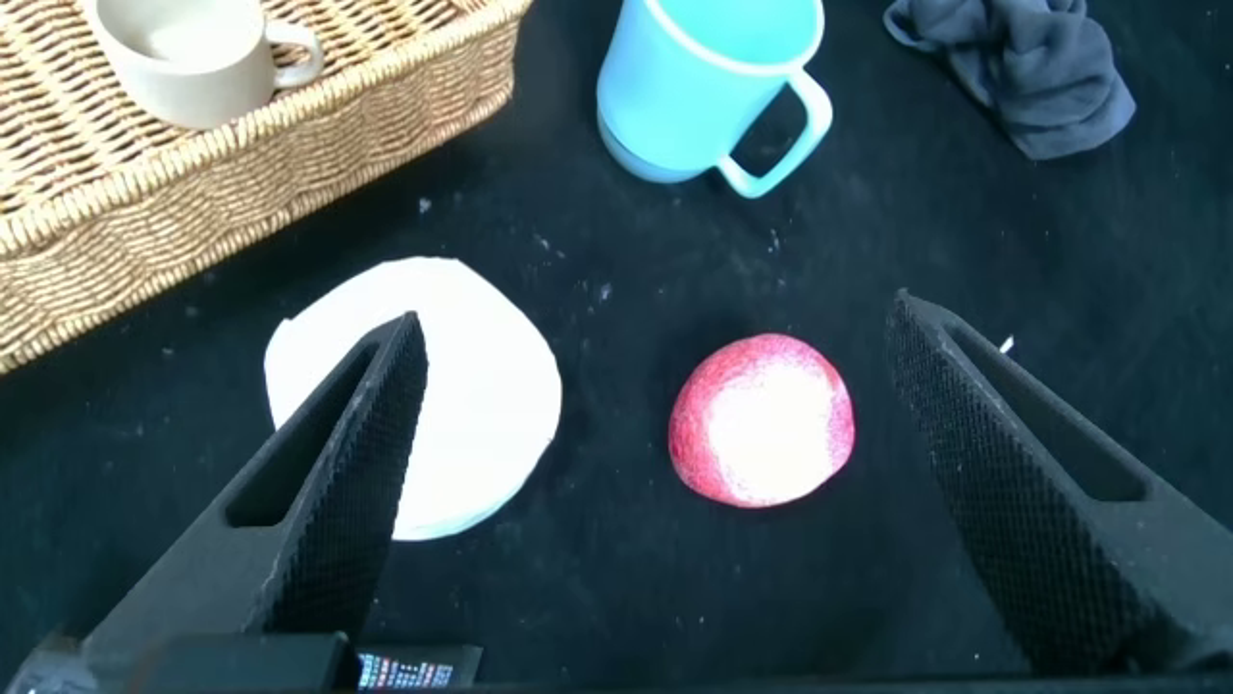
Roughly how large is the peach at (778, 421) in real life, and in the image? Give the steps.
True span ≈ 7.1 cm
Edge pixels: (669, 421), (854, 421)
Apparent span = 854 - 669 = 185 px
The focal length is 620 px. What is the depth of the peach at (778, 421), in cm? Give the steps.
Depth = focal length * true span / apparent span = 620 * 7.1 / 185 = 23.8 cm
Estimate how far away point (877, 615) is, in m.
0.27
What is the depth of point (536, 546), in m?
0.25
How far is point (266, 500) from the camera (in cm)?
7.6
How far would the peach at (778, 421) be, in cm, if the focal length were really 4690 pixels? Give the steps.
Depth = focal length * true span / apparent span = 4690 * 7.1 / 185 = 180.0 cm
